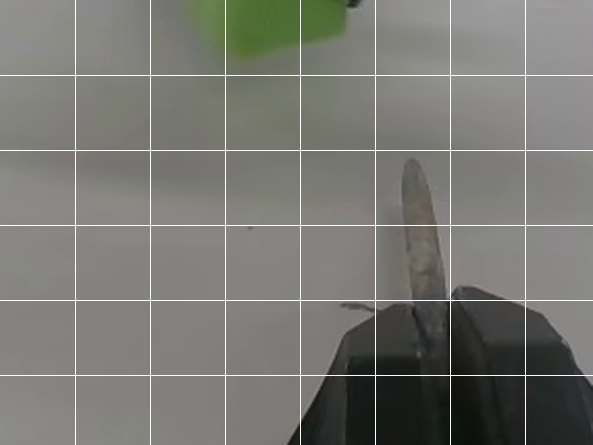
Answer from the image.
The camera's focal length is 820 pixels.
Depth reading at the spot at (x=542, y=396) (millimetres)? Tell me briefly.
Approximately 71 mm.
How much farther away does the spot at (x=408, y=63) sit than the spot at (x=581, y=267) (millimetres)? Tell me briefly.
Looks like 44 mm.
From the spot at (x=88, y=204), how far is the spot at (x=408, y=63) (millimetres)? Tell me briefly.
About 75 mm apart.
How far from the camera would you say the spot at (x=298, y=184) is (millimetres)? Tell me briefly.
139 mm, roughly.
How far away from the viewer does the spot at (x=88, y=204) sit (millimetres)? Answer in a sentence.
The depth is 132 mm.
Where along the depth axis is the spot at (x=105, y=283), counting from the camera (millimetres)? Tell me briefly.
Close to 120 mm.
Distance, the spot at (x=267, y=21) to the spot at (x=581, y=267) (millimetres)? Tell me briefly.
Best guess: 64 mm.
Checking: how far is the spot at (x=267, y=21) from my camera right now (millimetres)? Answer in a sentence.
The camera is 135 mm from the spot at (x=267, y=21).
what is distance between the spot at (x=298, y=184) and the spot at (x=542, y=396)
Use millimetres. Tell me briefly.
Straight line: 75 mm.
